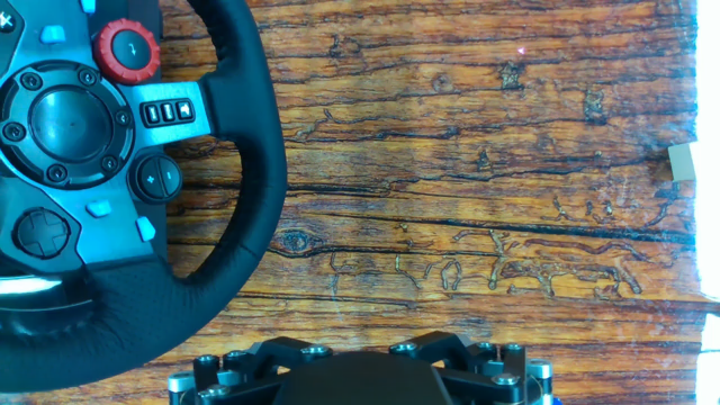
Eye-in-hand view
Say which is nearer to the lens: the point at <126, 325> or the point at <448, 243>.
the point at <126, 325>
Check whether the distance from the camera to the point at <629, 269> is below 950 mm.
yes
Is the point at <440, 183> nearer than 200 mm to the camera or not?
no
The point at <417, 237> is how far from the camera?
444 mm
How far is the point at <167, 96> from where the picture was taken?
314 mm
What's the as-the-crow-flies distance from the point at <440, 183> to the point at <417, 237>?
51 mm
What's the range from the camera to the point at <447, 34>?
440 mm
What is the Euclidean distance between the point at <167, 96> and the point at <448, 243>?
255 mm
